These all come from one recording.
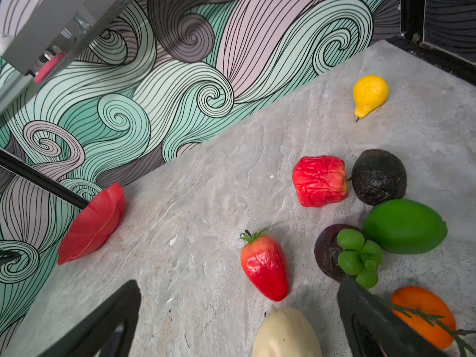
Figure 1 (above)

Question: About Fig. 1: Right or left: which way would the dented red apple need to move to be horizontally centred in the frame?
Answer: left

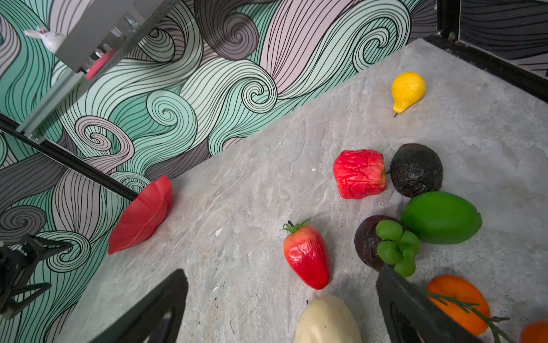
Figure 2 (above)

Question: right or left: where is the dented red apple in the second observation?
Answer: right

